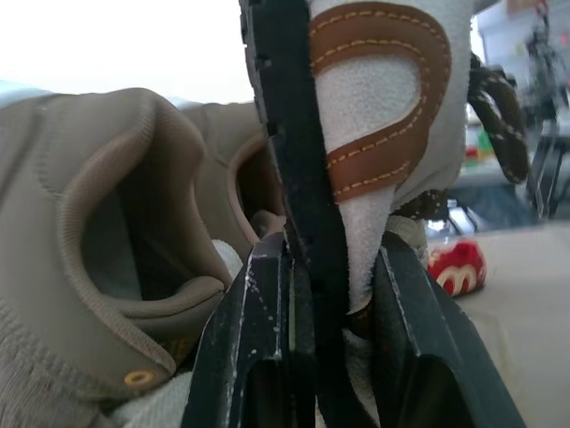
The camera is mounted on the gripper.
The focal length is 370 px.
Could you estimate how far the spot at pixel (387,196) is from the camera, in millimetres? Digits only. 67
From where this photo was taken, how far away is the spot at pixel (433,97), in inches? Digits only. 2.6
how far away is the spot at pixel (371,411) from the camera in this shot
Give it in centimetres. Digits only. 7.5
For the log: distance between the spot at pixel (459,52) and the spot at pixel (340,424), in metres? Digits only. 0.077
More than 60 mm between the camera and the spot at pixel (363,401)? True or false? true
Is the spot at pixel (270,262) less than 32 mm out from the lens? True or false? false
